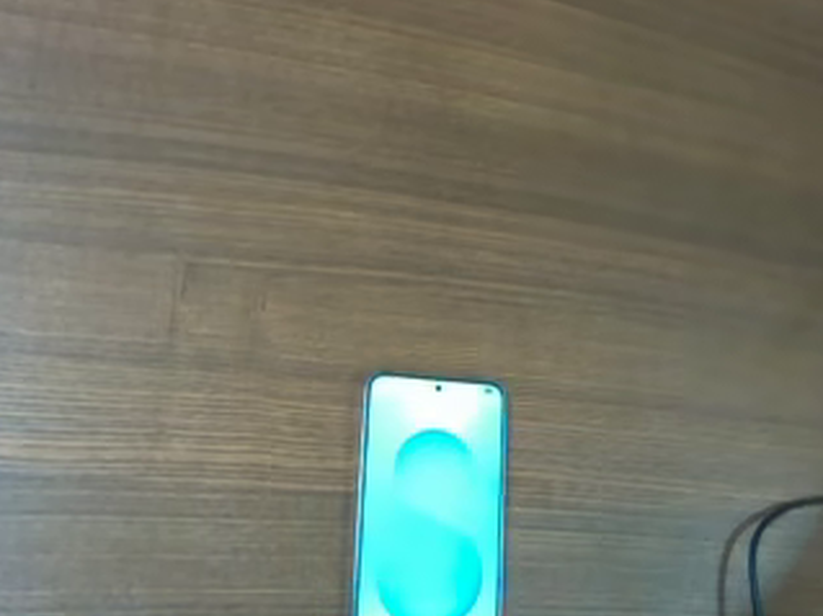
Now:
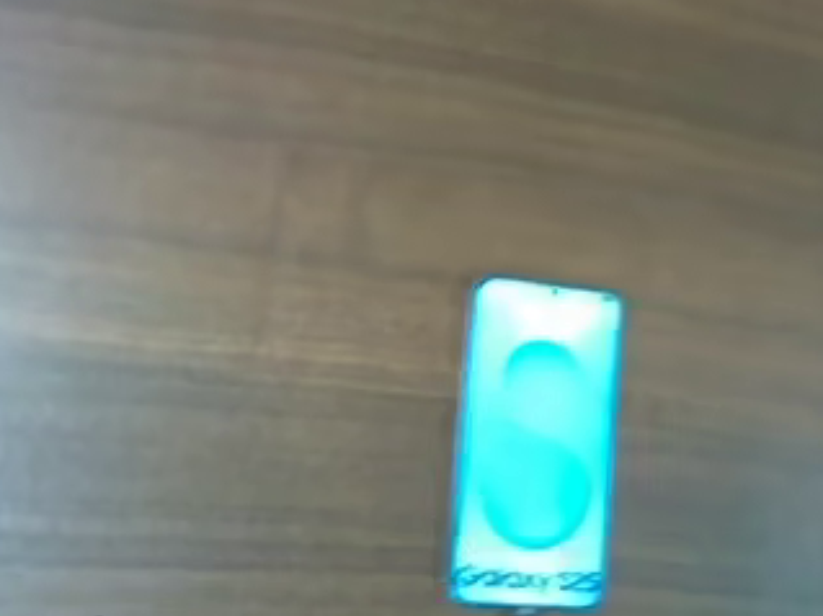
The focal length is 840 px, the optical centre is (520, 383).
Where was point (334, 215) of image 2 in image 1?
[228, 322]
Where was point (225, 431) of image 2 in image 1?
[125, 535]
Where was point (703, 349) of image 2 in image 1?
[585, 429]
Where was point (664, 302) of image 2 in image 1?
[546, 387]
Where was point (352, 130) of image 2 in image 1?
[244, 241]
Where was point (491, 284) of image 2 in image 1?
[381, 381]
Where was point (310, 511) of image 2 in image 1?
[211, 608]
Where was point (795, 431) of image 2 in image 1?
[676, 502]
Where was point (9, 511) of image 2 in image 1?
out of view
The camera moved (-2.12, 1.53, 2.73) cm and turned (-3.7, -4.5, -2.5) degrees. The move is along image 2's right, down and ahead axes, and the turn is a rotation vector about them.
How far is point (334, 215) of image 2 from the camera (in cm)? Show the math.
In image 1: (228, 322)
Lens distortion: small
With the camera's turn undone = (228, 322) rotated by (3.7, 4.5, 2.5) degrees = (302, 258)
Parallax in y = 258 − 215 = 43 px
Pixels from centre = 258 − 383 = -125 px
Depth = (focal length × move down − pixels from centre × move ahead) / parallax = (840 × 1.53 − (-125) × 2.73) / 43 = (1285.2 − (-341.25)) / 43 = 1626.45 / 43 = 37.8 cm
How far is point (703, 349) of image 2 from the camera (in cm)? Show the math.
In image 1: (585, 429)
Lens distortion: small
With the camera's turn undone = (585, 429) rotated by (3.7, 4.5, 2.5) degrees = (651, 379)
Parallax in x = 651 − 703 = -52 px
Pixels from centre = 651 − 520 = 131 px
Depth = (focal length × move right − pixels from centre × move ahead) / parallax = (840 × (-2.12) − 131 × 2.73) / (-52) = (-1780.8 − 357.63) / (-52) = -2138.43 / (-52) = 41.1 cm
